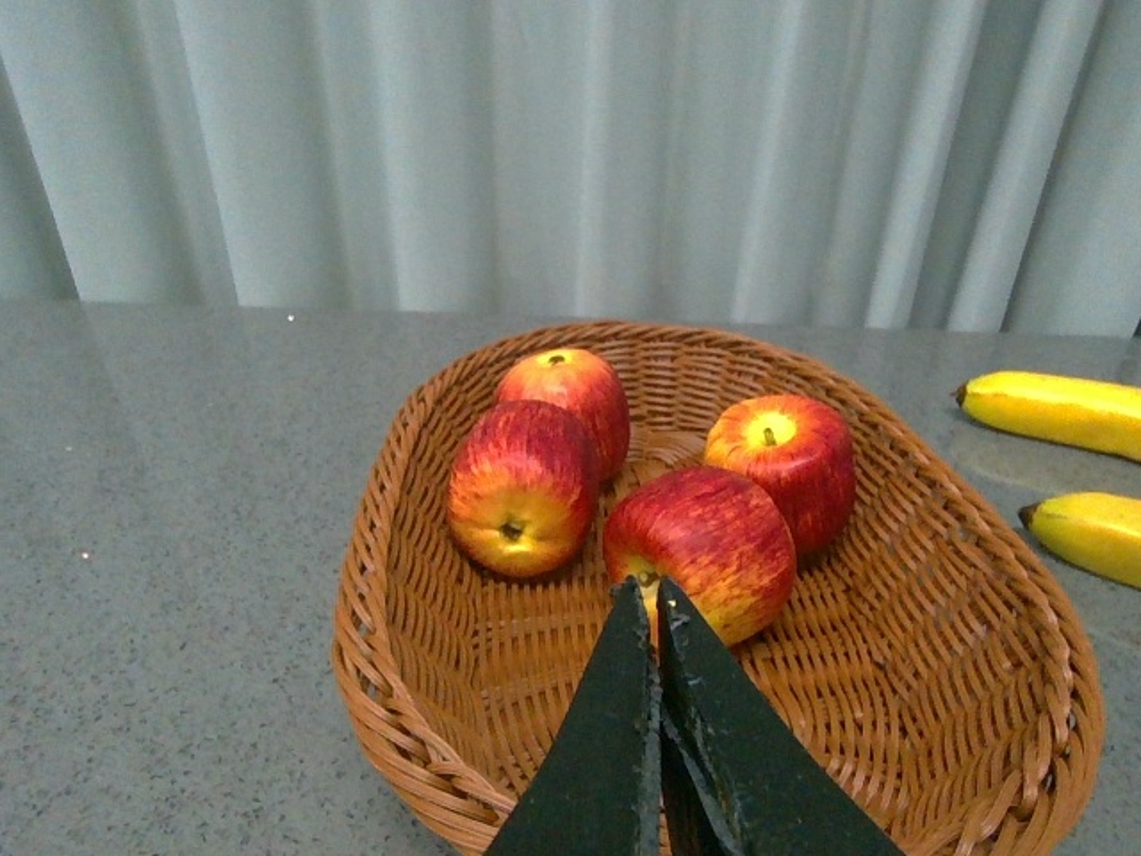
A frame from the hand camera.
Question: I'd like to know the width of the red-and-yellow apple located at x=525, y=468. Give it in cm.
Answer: about 6.1 cm

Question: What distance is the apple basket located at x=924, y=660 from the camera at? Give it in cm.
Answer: about 25.6 cm

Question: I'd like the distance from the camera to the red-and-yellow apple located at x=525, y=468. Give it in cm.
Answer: about 28.0 cm

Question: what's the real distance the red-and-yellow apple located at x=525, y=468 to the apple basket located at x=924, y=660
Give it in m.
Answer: about 0.163 m

